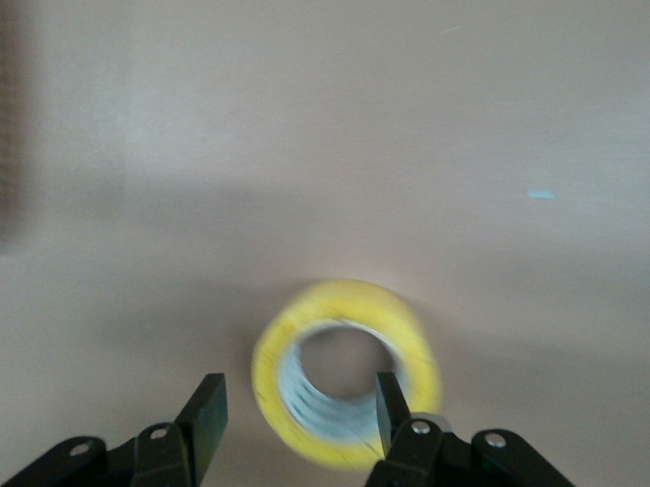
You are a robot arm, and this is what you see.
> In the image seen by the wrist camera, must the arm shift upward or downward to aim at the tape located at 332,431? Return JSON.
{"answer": "down"}
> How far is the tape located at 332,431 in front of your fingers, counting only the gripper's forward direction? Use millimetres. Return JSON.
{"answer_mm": 83}
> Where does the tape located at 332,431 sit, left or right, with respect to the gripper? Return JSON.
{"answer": "right"}
